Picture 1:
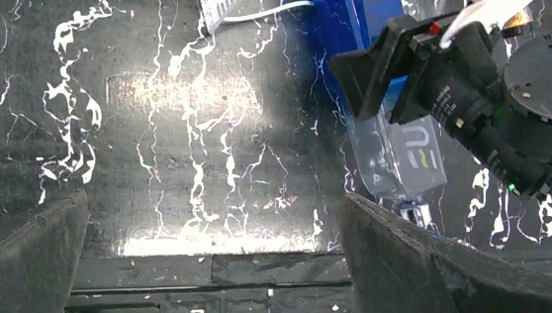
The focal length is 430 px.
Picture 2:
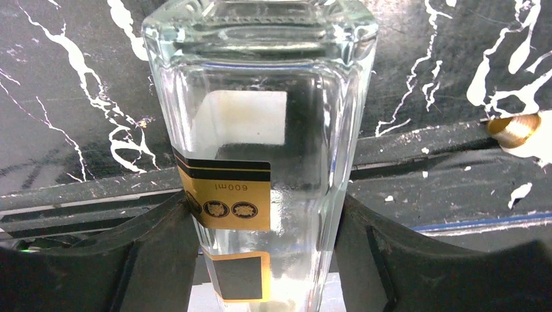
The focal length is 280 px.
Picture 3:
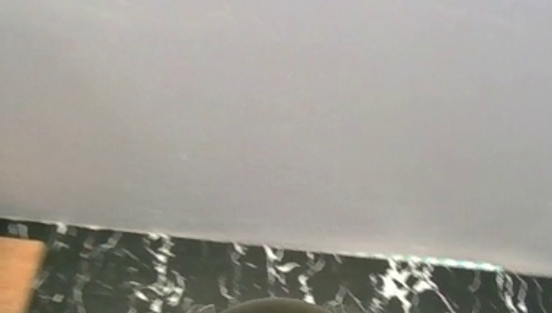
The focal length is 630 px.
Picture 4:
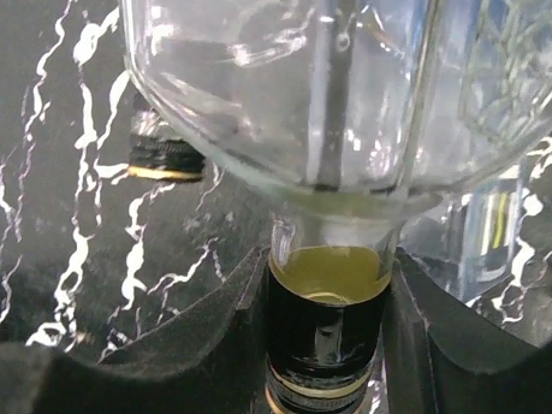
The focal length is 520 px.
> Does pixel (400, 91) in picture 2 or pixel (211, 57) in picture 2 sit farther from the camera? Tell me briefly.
Pixel (400, 91) in picture 2, I'd say.
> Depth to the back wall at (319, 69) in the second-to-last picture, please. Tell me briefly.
Somewhere near 52.3 centimeters.
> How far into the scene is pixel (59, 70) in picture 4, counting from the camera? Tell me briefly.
Around 27.9 centimeters.
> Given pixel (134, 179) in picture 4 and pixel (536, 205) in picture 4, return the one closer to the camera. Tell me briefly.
Pixel (536, 205) in picture 4 is closer.
